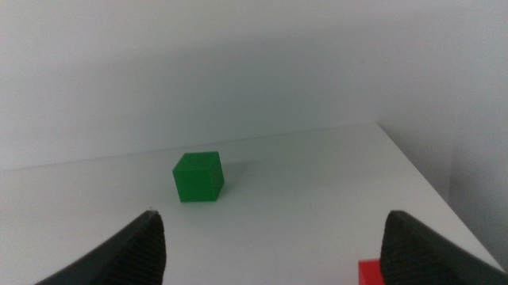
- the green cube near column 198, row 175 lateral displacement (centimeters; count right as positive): -8.0
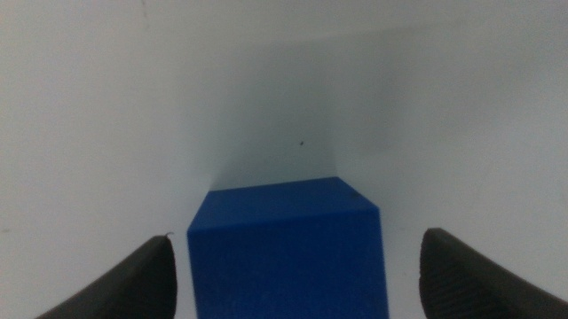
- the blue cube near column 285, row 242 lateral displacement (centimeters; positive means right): -0.3
